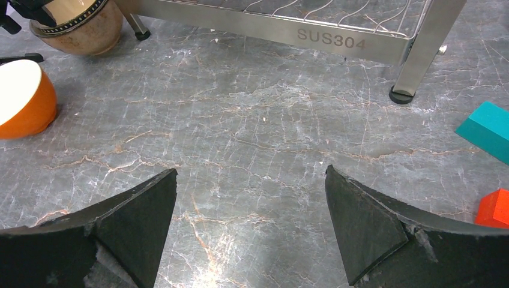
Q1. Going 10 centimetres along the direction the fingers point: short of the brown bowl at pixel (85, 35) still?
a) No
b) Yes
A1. b

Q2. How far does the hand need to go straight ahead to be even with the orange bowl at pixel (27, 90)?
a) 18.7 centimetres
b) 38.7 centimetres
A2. a

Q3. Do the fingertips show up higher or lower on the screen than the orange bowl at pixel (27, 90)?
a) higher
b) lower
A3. b

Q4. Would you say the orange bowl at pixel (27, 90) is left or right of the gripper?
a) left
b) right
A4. a

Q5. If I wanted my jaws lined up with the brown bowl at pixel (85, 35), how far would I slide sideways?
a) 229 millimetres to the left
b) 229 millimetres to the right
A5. a

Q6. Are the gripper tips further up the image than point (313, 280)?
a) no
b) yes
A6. b

